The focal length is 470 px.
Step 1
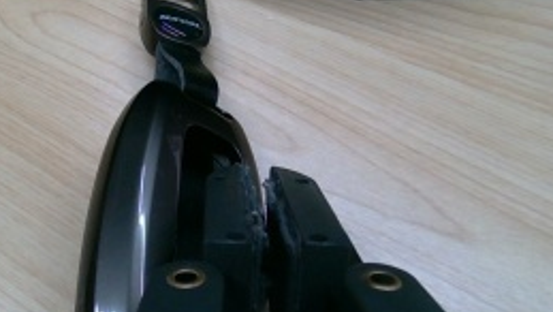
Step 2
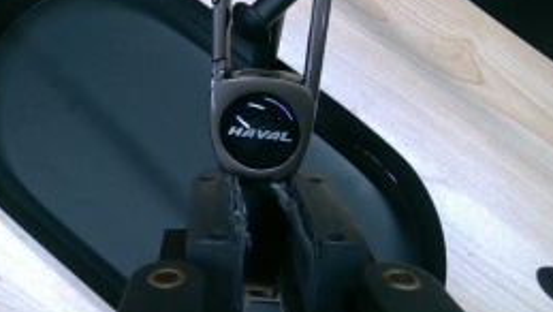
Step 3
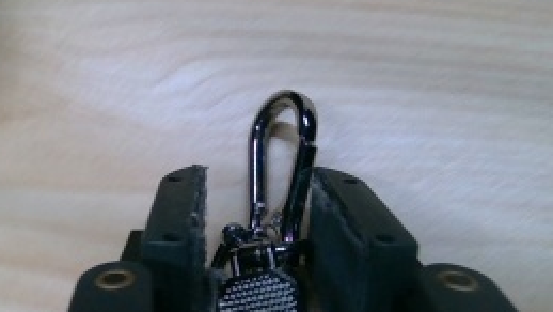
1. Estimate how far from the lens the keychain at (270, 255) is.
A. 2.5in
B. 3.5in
B
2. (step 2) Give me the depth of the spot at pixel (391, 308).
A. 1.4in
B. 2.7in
B
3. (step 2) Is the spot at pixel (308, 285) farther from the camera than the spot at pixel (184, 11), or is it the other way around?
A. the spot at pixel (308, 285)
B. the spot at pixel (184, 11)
B
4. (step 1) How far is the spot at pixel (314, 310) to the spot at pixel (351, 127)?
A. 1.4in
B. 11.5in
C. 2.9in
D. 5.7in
C
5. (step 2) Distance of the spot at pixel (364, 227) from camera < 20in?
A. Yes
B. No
A
